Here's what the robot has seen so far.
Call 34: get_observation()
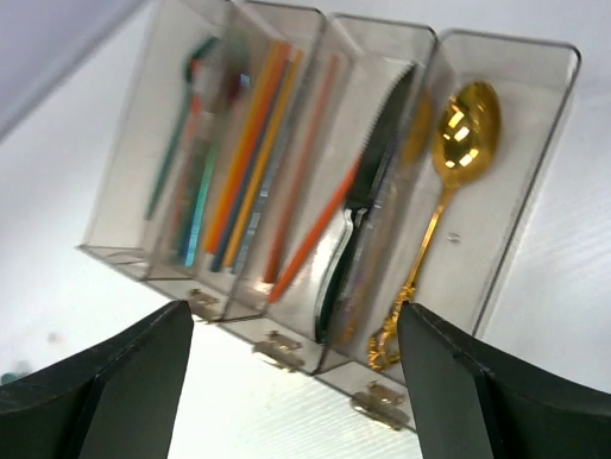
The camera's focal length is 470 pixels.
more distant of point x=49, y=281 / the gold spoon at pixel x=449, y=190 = point x=49, y=281
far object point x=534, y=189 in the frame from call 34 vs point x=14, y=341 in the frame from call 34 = point x=14, y=341 in the frame from call 34
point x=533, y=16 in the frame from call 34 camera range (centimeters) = 31
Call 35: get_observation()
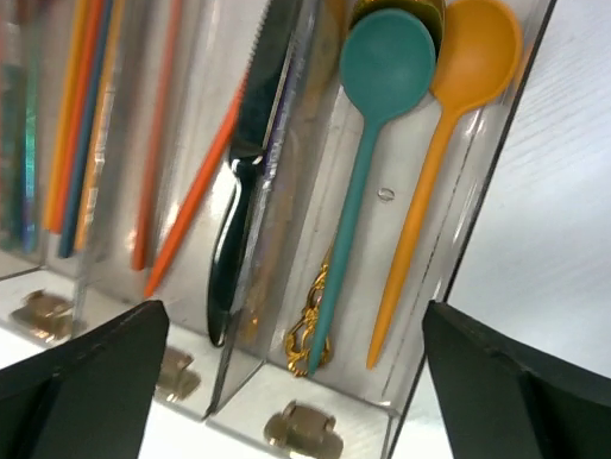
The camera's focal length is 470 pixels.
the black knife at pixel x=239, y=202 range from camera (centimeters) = 24
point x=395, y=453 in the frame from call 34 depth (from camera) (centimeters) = 33
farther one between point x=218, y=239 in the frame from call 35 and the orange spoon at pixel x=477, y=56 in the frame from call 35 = point x=218, y=239 in the frame from call 35
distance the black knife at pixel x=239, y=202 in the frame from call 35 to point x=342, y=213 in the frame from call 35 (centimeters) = 5
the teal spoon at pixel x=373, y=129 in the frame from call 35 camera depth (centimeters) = 21
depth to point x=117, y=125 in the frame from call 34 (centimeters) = 48
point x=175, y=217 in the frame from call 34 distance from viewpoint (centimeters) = 42
